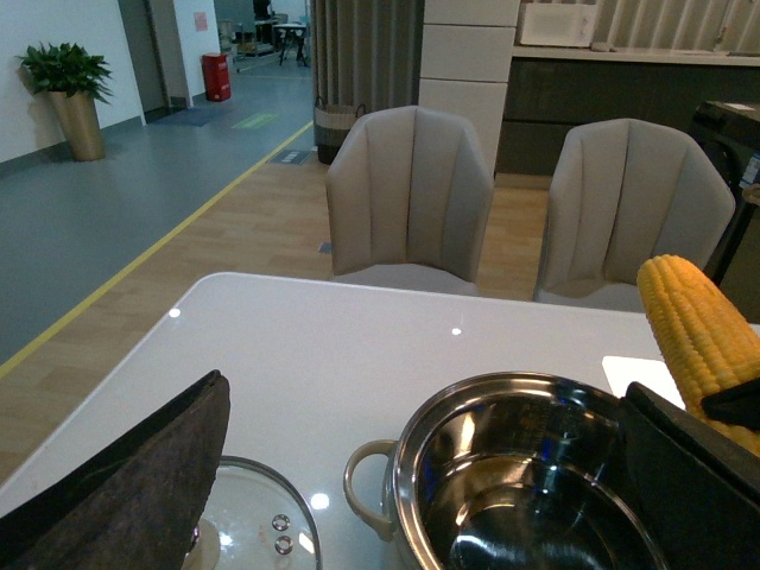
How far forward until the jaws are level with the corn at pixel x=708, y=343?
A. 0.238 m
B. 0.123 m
B. 0.123 m
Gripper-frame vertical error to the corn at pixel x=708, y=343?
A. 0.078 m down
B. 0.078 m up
A. 0.078 m down
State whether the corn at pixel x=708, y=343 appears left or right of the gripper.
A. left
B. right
B. right
